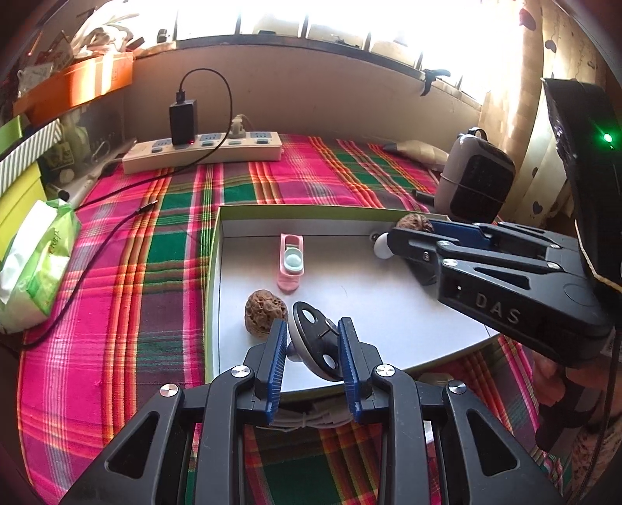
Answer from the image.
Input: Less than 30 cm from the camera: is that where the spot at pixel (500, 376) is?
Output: Yes
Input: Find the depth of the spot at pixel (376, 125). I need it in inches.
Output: Approx. 19 in
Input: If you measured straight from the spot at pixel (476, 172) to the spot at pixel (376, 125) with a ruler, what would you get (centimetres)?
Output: Approx. 32 cm
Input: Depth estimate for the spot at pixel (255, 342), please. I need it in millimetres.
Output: Approx. 146 mm
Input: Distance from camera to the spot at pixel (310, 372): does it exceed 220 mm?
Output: No
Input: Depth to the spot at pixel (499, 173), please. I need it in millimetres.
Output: Approx. 234 mm
